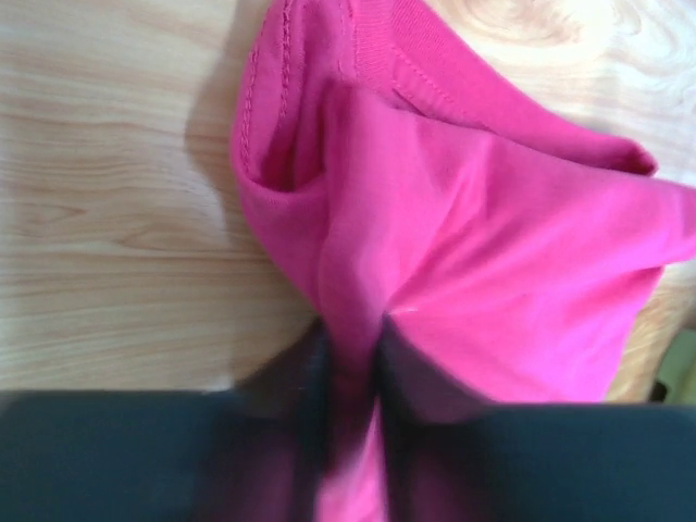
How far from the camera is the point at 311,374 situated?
0.087 m

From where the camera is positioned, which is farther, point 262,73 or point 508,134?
point 508,134

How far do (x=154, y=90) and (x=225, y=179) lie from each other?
2.7 centimetres

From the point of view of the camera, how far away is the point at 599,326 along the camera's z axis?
0.719ft

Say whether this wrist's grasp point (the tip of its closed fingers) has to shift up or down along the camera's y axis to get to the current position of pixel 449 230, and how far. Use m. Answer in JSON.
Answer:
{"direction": "up", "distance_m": 0.032}

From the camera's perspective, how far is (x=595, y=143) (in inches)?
7.95

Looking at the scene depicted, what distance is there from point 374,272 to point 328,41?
64 millimetres

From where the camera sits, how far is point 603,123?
0.740ft

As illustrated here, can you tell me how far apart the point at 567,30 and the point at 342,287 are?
6.38 inches

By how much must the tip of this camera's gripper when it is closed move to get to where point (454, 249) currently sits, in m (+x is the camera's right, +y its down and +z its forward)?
(0.036, -0.026, 0.001)

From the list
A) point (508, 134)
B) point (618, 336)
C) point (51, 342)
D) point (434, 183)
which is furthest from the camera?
point (618, 336)

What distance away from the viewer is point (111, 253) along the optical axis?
0.104 meters

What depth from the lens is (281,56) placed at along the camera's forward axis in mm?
110

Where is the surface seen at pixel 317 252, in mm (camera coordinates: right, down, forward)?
(-11, -3, 119)

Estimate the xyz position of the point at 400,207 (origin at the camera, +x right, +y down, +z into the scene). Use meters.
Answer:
(0.013, -0.017, 0.125)

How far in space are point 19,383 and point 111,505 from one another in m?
0.097

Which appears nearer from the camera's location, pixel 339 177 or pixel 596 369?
pixel 339 177

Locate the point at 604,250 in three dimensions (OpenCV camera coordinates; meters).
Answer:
(0.107, -0.006, 0.181)

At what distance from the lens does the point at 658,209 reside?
7.36 inches

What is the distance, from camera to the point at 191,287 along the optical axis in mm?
119

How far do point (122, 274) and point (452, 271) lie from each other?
0.105 meters

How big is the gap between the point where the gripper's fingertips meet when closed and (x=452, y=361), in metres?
0.049

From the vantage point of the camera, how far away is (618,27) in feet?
0.680

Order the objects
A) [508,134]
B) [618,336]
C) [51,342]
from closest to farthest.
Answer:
[51,342] < [508,134] < [618,336]

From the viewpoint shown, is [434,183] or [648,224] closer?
[434,183]

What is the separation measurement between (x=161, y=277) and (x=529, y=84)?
0.164 meters

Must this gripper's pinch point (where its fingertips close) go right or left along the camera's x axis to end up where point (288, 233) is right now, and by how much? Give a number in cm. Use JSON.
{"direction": "left", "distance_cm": 1.8}
